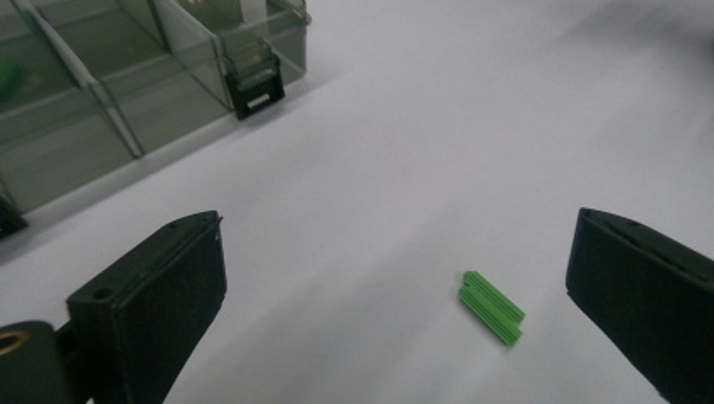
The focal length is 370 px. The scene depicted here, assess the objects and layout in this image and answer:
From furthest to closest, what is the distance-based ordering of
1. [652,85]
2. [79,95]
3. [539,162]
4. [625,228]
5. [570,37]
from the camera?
1. [570,37]
2. [652,85]
3. [539,162]
4. [79,95]
5. [625,228]

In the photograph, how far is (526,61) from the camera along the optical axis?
0.779ft

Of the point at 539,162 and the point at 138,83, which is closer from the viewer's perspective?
the point at 138,83

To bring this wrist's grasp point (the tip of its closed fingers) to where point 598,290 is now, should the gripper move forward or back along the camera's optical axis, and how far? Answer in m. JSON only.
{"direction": "back", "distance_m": 0.033}

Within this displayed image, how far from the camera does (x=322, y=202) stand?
0.159m

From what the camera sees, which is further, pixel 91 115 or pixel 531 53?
pixel 531 53

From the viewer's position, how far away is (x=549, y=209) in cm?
17.0

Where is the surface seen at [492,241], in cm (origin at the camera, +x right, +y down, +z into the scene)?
(5.8, 1.7, 15.7)

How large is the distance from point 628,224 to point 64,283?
17.2 centimetres

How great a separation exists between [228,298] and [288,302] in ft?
0.071

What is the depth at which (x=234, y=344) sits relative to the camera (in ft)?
0.404

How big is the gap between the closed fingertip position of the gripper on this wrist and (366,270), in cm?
3.6

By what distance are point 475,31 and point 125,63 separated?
0.219 metres

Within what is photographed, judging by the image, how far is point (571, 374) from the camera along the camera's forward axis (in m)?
0.128

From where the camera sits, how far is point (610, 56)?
0.250 metres

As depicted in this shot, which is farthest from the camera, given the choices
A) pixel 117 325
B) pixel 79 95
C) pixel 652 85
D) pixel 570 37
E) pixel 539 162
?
pixel 570 37

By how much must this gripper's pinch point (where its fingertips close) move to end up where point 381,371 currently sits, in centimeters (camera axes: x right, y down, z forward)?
(-0.1, 5.0, 0.9)

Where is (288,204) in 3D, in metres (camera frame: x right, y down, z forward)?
(-0.029, 0.001, 0.157)

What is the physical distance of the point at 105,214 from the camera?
0.146m

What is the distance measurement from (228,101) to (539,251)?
0.517ft

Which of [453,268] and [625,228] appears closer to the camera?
[625,228]

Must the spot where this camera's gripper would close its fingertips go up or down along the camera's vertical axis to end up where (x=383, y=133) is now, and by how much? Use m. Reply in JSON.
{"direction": "up", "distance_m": 0.042}

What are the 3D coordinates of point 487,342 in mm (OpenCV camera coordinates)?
(47, 51, 132)

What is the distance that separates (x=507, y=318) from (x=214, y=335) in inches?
4.11

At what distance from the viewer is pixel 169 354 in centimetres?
6.6

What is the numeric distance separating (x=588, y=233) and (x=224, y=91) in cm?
15.5

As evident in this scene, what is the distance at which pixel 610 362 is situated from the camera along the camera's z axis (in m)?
0.132
